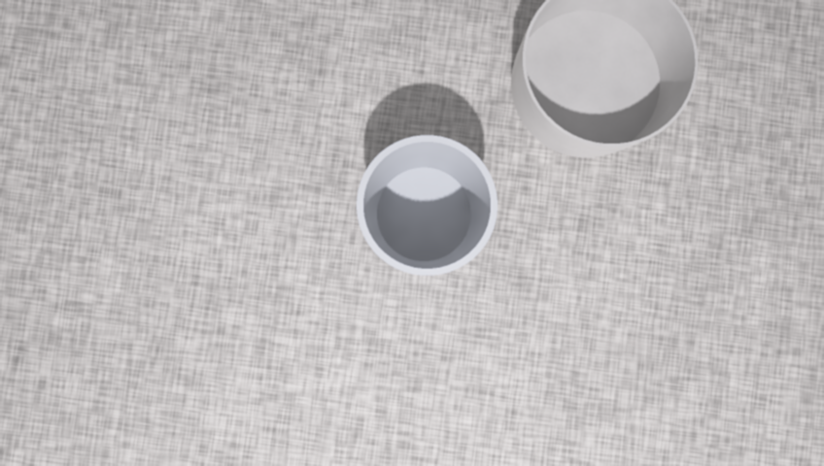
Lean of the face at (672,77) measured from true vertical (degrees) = 3
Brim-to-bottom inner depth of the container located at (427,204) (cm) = 7
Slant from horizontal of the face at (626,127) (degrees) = 0
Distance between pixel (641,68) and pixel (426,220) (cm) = 19
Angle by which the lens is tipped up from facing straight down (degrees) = 2
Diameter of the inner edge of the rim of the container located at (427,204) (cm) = 7
